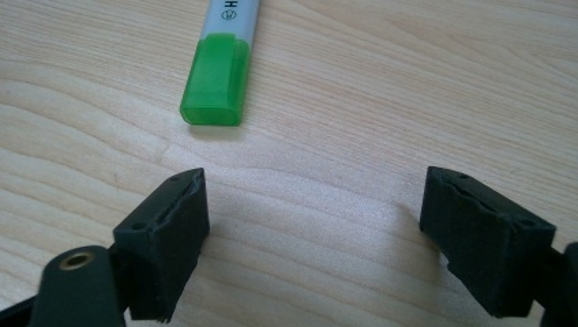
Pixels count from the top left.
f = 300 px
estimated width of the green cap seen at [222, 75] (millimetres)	23
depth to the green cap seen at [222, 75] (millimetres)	122
